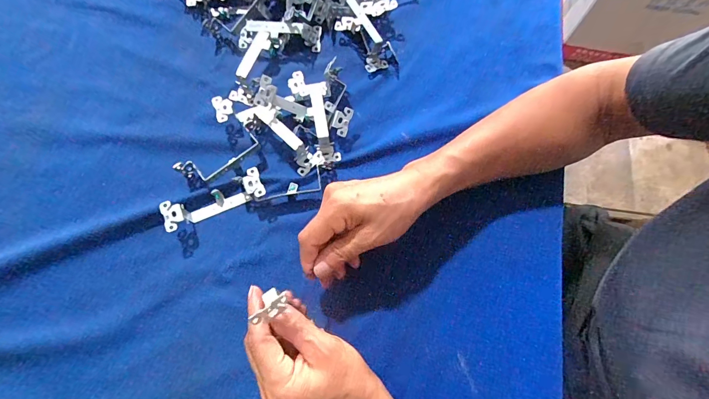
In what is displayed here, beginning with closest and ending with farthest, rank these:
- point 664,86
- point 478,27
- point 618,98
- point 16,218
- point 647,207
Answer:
point 664,86, point 618,98, point 16,218, point 478,27, point 647,207

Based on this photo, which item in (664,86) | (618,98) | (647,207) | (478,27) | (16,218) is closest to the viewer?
(664,86)

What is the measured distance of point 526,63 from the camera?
0.44m

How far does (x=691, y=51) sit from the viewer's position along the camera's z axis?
265 mm

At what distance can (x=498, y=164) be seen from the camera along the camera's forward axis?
356mm

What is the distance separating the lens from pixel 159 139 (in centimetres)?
40.8

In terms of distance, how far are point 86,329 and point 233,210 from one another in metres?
0.18

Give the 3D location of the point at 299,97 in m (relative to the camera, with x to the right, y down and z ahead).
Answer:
(-0.064, -0.119, 0.403)

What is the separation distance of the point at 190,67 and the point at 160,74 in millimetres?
38

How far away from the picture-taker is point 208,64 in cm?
43.9

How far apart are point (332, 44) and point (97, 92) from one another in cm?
29.4

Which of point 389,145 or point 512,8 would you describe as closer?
point 389,145

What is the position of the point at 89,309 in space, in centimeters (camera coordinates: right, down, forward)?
(-27.0, 11.2, 35.3)

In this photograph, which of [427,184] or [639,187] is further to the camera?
[639,187]

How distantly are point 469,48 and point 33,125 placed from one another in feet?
1.77

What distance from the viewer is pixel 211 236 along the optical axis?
0.38m

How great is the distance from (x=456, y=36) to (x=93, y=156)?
1.548 feet

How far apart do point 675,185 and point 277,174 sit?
1128mm

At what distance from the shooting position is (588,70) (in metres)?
0.35

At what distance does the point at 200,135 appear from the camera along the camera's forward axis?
0.41 m

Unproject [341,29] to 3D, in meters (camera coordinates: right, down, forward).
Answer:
(-0.016, -0.212, 0.432)

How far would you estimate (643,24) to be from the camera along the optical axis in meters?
0.95

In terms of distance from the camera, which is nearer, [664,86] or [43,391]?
[664,86]
